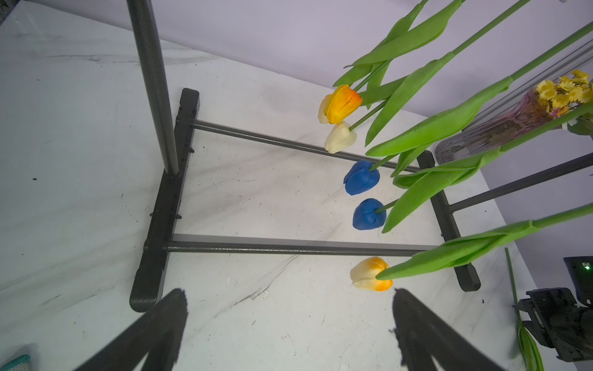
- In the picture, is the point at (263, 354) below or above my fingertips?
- The point at (263, 354) appears below the fingertips in the picture.
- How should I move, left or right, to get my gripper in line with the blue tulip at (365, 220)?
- Going by the photo, right.
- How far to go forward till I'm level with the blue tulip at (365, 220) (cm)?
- 14.2 cm along the approach axis.
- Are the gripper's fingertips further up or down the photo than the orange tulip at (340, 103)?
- The gripper's fingertips are further down in the photo.
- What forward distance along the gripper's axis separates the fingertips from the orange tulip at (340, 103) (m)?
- Around 0.190 m forward.
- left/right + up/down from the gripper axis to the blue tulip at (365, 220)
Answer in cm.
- Aligning the claw with the blue tulip at (365, 220) in the end effector's frame takes 8.9 cm right and 6.3 cm down.
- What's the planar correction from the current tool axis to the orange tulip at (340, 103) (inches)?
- Move the gripper 2.2 in right and 2.2 in up.
